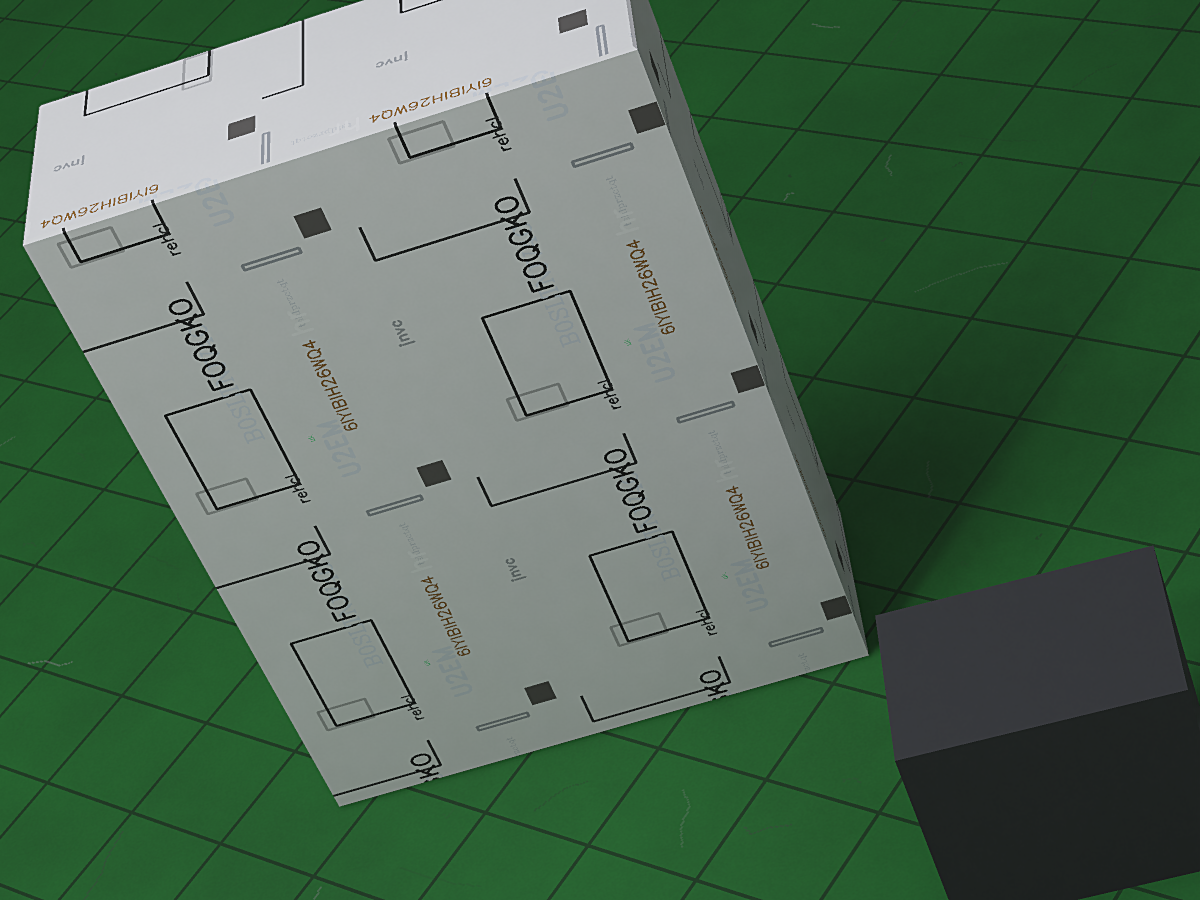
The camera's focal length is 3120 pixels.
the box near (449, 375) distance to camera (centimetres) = 78
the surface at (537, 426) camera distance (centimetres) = 79
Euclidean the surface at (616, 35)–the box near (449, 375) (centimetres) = 10
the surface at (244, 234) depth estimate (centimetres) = 75
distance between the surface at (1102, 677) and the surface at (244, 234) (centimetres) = 23
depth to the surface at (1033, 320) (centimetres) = 93
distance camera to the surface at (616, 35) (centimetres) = 73
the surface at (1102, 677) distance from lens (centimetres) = 73
